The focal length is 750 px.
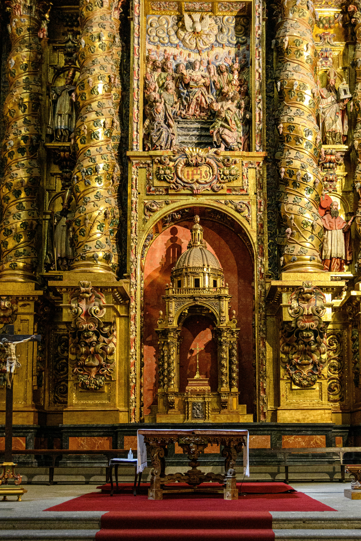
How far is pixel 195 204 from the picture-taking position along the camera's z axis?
55.3ft

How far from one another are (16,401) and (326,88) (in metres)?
10.2

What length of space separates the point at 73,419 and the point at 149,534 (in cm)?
703

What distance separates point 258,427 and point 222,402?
2.98 feet

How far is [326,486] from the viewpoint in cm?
1312

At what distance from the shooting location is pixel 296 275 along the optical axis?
50.9ft

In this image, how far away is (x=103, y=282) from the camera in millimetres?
15310

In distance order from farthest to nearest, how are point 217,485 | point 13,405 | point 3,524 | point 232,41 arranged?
point 232,41
point 13,405
point 217,485
point 3,524

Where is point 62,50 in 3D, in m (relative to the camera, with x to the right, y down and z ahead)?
(-2.90, -5.38, 18.34)

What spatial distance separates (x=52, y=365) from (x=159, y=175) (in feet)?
16.1

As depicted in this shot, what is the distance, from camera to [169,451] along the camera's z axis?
49.2ft

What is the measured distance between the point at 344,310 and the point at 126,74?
7.52 meters

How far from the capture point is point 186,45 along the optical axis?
709 inches

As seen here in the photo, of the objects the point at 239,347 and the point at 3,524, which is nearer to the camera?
the point at 3,524

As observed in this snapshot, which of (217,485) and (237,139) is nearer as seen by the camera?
(217,485)

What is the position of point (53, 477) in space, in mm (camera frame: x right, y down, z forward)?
(-2478, 4049, 14611)

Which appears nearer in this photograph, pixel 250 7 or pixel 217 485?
pixel 217 485

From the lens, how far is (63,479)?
14713mm

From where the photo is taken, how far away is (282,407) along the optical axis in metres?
15.2

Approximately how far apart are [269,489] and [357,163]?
324 inches

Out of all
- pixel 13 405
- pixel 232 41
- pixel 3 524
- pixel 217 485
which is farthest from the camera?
pixel 232 41

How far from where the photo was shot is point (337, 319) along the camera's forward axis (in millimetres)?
16657

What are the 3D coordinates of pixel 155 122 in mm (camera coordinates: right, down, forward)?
(-576, -3422, 17290)
